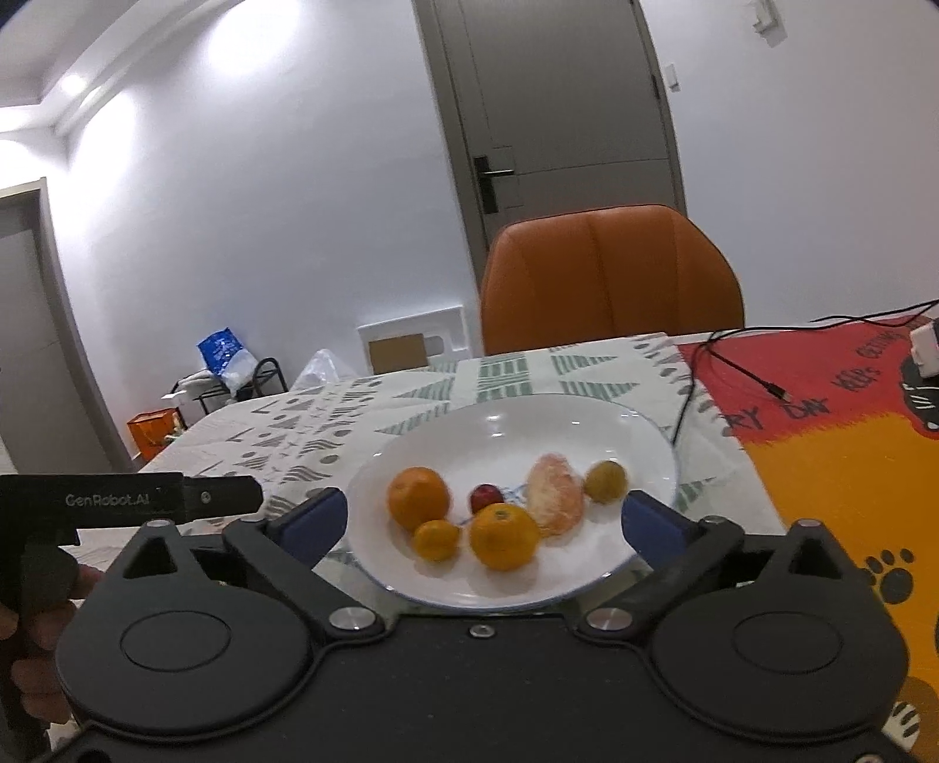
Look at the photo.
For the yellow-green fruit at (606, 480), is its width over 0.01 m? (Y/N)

Y

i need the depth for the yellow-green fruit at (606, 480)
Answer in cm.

24.8

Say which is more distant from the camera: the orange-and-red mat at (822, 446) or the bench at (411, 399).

bench

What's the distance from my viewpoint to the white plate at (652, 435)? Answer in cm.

26.3

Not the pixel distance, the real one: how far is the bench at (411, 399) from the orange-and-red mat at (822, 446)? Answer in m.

0.405

